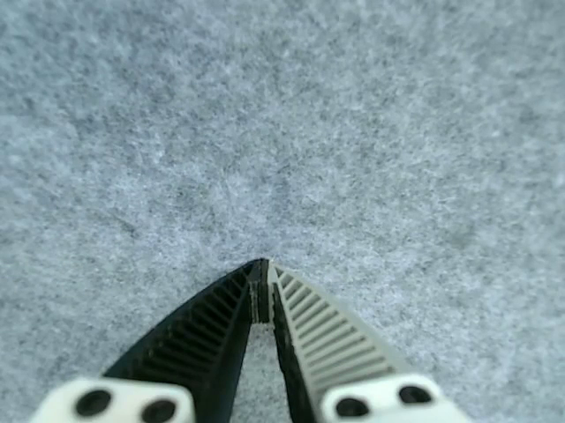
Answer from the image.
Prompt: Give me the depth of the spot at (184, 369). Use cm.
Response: 10

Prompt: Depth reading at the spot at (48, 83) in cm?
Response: 11

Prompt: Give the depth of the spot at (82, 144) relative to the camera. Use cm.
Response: 12

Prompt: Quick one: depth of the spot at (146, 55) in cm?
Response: 11

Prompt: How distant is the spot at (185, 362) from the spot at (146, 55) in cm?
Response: 8

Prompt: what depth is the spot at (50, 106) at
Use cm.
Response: 12

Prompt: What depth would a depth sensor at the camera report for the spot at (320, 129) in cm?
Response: 12

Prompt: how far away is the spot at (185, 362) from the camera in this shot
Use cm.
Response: 10

